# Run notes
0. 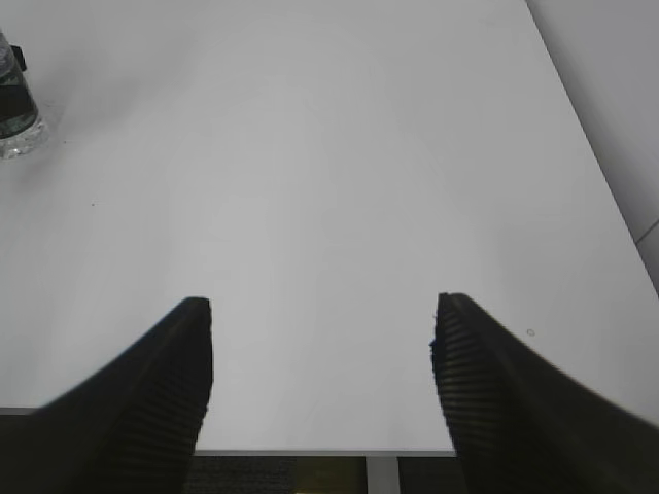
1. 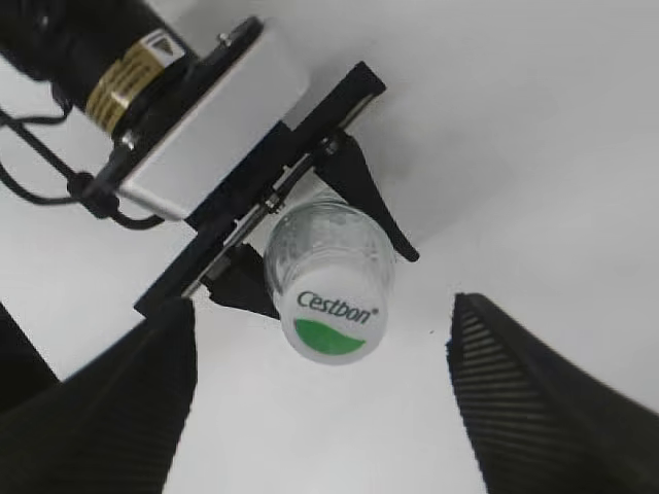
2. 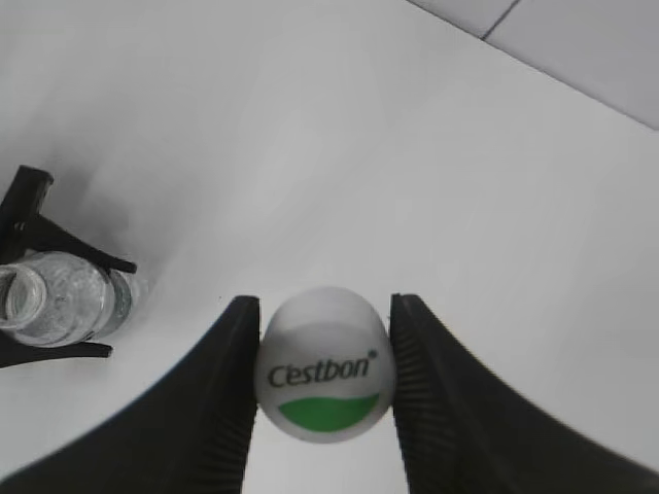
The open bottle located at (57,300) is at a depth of 0.295 m.
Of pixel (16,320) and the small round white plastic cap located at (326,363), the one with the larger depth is pixel (16,320).
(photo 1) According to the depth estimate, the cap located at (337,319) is 0.144 m from the camera.
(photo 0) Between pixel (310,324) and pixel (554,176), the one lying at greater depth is pixel (554,176).
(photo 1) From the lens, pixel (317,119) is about 0.235 m away.
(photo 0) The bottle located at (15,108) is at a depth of 0.418 m.
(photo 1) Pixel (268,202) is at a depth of 0.220 m.
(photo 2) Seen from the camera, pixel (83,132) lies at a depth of 0.431 m.
